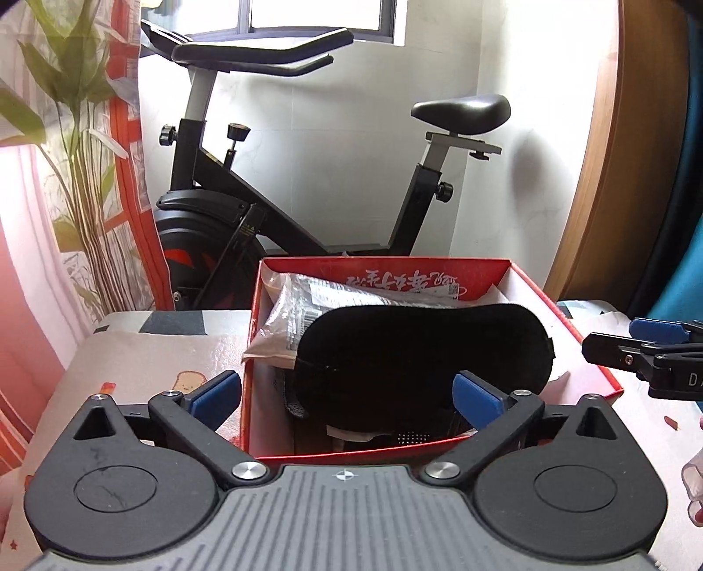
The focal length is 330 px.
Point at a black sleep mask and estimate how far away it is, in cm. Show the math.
Position in the image: (372, 367)
Edge pixels: (423, 307), (424, 422)
Apparent span = sqrt((424 - 423)^2 + (422 - 307)^2) = 115 px
Physical span ≈ 8.2 cm
Depth = focal length * physical span / apparent span = 330 * 8.2 / 115 = 23.5 cm
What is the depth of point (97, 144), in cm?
36.4
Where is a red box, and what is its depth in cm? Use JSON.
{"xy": [267, 425], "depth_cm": 21.7}
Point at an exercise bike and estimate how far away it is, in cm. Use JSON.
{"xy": [211, 217], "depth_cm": 73.7}
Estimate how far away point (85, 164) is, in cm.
34.6
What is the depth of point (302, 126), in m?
0.915
